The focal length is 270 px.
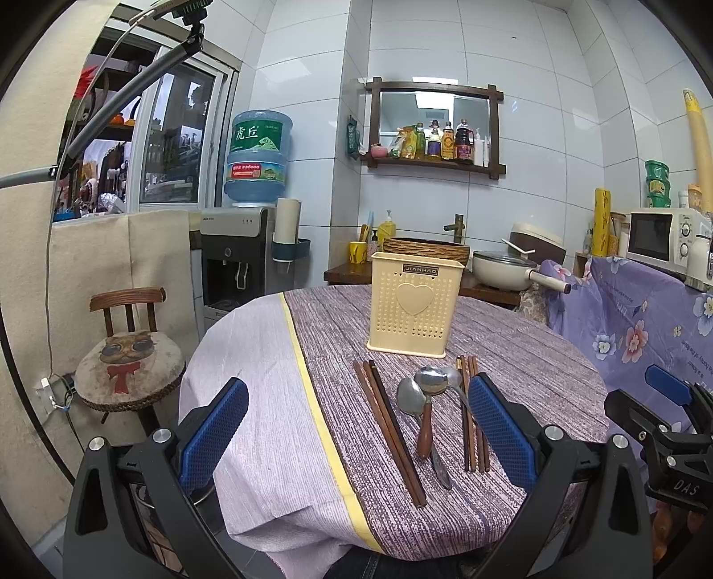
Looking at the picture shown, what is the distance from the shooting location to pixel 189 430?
67 mm

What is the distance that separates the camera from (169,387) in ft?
1.518

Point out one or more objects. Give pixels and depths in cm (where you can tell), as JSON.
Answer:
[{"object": "wooden chair", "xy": [129, 356], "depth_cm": 48.0}, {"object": "round table", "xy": [513, 352], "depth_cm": 45.2}, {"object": "cream plastic utensil holder", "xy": [415, 310], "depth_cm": 41.3}, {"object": "water dispenser", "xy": [241, 258]}, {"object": "wood-handled spoon", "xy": [426, 414], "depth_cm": 27.0}]

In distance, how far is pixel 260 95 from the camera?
1025 millimetres

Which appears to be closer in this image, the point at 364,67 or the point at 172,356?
the point at 172,356

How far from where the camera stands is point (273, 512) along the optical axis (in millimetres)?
156

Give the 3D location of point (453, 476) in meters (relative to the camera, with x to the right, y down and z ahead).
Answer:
(0.087, 0.161, 0.199)

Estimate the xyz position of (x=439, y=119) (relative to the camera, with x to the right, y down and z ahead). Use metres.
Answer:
(0.445, -0.974, 1.203)

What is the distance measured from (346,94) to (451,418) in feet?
4.325

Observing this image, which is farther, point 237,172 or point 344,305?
point 237,172

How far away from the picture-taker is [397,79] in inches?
46.65

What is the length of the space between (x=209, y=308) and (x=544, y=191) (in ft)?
5.762

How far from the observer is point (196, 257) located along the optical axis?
0.982m

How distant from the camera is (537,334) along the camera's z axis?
0.539 m

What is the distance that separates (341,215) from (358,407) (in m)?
1.046

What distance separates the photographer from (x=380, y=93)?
3.991 feet

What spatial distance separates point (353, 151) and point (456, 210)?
613 millimetres

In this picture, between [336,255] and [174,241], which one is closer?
[174,241]
